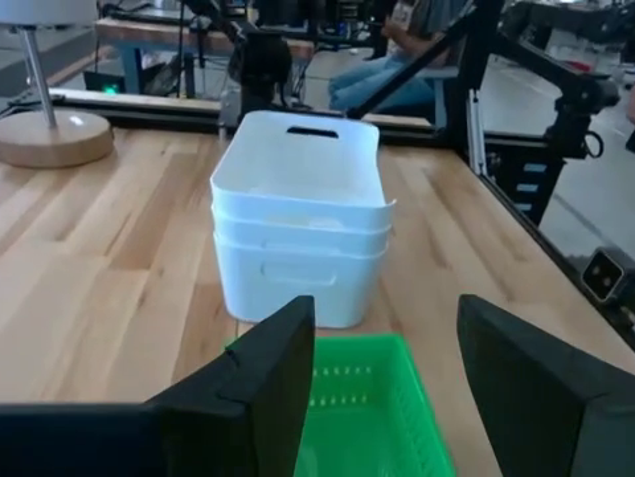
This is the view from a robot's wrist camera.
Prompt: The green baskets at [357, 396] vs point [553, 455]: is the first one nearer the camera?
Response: Nope.

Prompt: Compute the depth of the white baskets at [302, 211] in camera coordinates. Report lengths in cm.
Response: Somewhere near 30.1 centimetres.

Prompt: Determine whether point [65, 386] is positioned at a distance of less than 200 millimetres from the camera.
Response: Nope.

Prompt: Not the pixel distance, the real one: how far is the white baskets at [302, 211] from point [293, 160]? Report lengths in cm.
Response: Roughly 19.2 centimetres in a straight line.

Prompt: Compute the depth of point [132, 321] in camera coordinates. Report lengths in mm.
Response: Around 361 millimetres.

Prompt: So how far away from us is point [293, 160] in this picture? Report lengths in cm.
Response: I'd say 48.1 centimetres.

